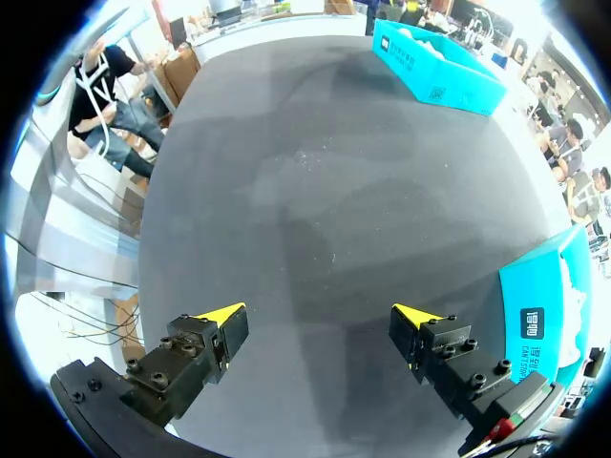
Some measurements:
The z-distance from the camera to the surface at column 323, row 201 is 287 mm.
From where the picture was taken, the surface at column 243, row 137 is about 332 mm away.
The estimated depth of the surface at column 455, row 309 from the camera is 234 mm.
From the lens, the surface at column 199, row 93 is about 407 mm away.
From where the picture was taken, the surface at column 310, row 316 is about 241 mm away.
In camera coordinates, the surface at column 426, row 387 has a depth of 200 mm.
